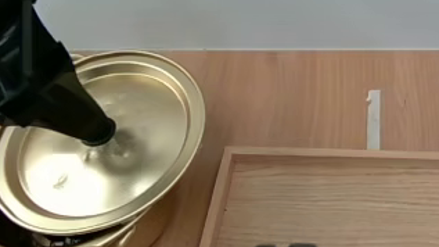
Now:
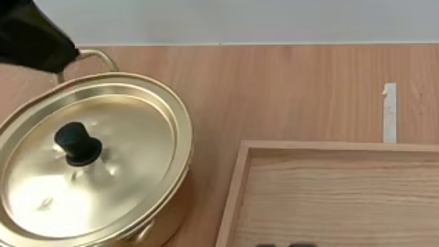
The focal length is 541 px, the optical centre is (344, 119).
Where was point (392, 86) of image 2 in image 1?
[376, 93]
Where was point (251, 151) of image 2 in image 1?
[234, 158]
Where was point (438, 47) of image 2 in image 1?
[422, 55]
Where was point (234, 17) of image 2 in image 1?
[219, 22]
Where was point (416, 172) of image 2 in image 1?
[399, 179]
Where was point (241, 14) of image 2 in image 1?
[226, 20]
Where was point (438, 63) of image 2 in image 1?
[422, 70]
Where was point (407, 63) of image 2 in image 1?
[392, 70]
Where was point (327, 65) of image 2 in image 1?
[312, 72]
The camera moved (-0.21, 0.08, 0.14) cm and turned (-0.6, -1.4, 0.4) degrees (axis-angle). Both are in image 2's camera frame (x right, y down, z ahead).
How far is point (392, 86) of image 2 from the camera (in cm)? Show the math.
Same point in image 1: (376, 93)
Lens distortion: small
Without the rotation = (376, 93) rotated by (0.6, 1.4, -0.4) degrees = (389, 87)
Disparity in x = 389 - 392 = -3 px, too small to triangulate
Estimated depth: about 53.6 cm
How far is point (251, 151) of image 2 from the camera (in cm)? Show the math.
Same point in image 1: (234, 158)
Lens distortion: small
Without the rotation = (234, 158) rotated by (0.6, 1.4, -0.4) degrees = (248, 153)
Disparity in x = 248 - 251 = -3 px, too small to triangulate
Estimated depth: about 47.6 cm
